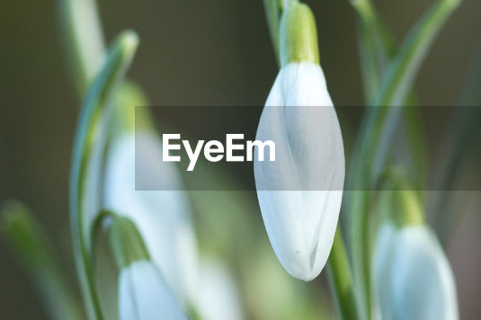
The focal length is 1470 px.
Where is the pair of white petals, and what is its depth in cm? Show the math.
Pixel: (300, 170)
Endpoints: (300, 62), (300, 278)
Apparent size = 278 - 62 = 216 px
Actual size ≈ 2.1 cm
Distance = focal length * actual size / apparent size = 1470 * 2.1 / 216 = 14.3 cm
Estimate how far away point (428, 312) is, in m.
0.160
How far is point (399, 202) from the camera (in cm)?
16.9
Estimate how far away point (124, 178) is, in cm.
19.2
